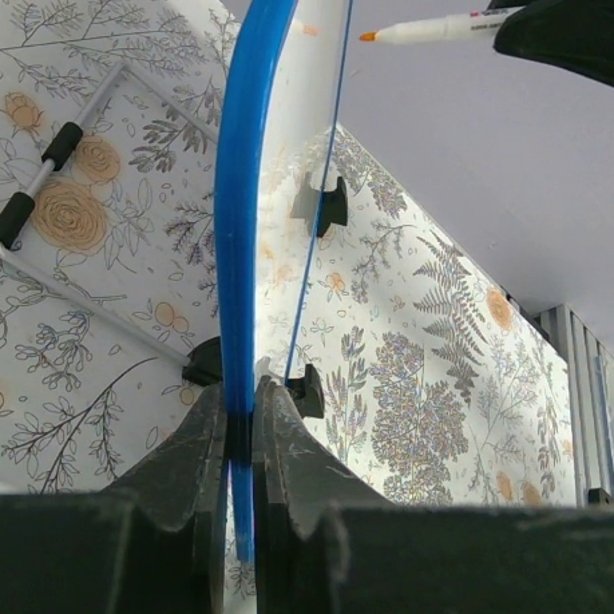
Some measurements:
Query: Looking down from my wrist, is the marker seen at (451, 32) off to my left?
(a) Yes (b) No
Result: b
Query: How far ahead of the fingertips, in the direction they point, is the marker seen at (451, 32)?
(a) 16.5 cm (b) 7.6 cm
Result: a
